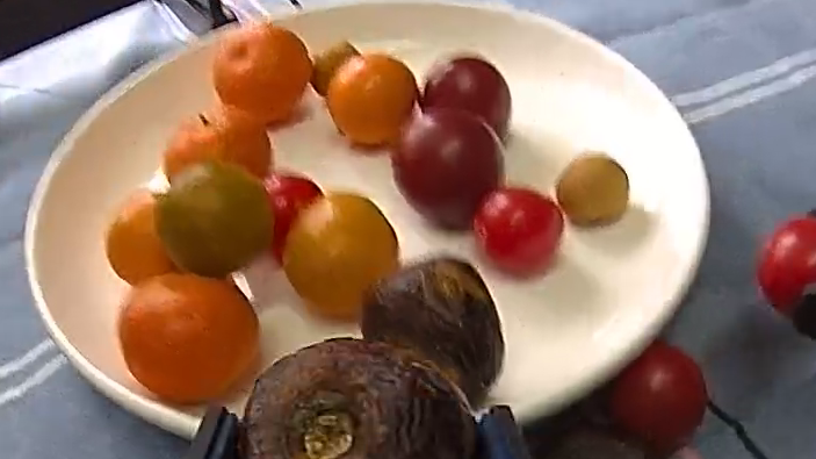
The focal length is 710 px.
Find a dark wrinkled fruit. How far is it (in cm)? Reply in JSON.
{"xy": [355, 432], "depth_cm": 10.7}
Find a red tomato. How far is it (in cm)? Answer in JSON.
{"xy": [807, 249], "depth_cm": 16.0}
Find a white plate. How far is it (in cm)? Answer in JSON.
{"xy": [613, 286], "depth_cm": 23.0}
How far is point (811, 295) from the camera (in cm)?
15.4
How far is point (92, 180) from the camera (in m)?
0.282
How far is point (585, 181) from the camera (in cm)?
24.6
